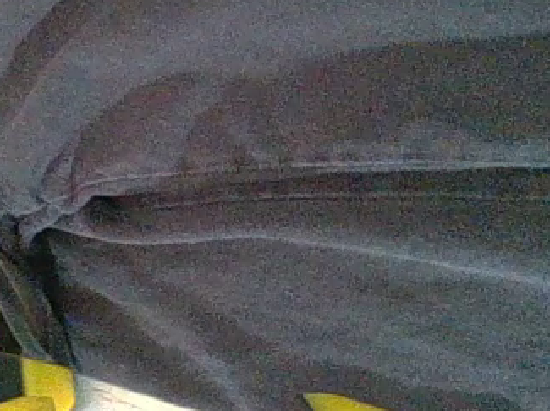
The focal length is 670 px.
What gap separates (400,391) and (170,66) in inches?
5.12

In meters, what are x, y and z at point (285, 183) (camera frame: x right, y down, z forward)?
(0.003, -0.007, 0.218)

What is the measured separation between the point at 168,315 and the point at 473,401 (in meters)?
0.114

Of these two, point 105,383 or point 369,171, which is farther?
point 105,383

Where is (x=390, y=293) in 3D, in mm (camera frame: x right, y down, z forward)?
(34, 26, 210)

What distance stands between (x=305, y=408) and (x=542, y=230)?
115 mm

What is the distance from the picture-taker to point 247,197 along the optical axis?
0.745ft

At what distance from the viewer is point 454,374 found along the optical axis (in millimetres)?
207

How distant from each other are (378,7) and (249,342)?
12.5 cm

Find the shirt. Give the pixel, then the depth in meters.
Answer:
(341,76), 0.198 meters

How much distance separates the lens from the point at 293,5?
0.199 meters

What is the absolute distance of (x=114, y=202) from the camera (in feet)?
0.845

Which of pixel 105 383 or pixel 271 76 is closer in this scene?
pixel 271 76

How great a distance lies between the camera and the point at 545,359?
192mm

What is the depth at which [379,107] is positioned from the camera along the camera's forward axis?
7.67 inches

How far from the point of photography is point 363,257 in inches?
8.34

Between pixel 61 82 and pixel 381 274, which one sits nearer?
pixel 381 274

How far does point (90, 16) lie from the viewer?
9.46 inches
